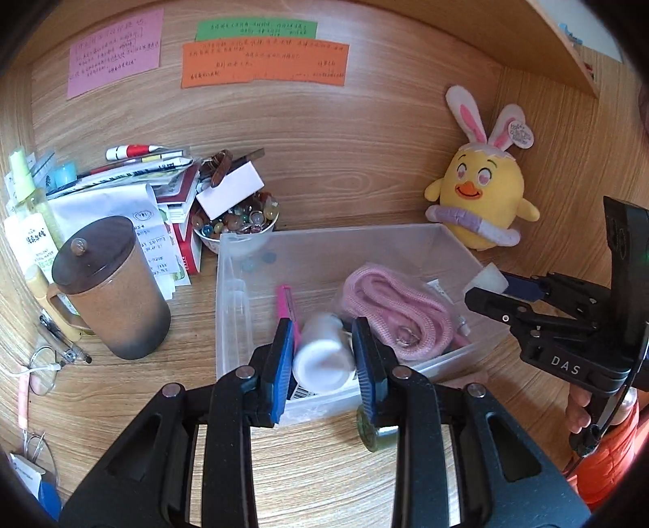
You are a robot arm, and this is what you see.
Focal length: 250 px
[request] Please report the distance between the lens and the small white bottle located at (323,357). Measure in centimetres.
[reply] 10.5 cm.
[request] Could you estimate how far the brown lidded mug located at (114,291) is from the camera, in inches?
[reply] 5.3 in.
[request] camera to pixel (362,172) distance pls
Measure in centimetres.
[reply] 36.9 cm.
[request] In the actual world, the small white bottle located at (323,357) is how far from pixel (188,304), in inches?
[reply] 8.0 in.
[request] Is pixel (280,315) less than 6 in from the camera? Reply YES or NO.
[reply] NO.
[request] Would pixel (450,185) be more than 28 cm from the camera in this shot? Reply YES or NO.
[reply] YES.
